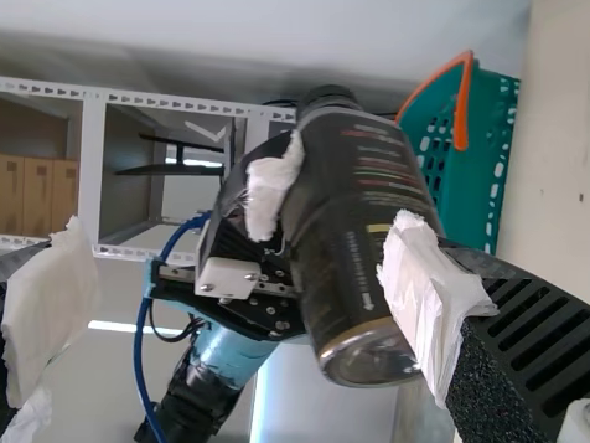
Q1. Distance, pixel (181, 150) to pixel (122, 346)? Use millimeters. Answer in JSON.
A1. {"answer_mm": 1418}

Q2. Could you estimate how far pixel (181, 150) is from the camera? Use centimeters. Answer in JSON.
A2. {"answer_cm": 155.2}

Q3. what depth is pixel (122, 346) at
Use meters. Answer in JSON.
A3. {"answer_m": 2.507}

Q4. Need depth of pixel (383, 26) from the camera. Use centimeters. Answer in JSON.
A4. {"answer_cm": 80.6}

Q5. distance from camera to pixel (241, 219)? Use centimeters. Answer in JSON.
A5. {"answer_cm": 26.2}

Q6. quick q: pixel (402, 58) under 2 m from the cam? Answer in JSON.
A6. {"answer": true}

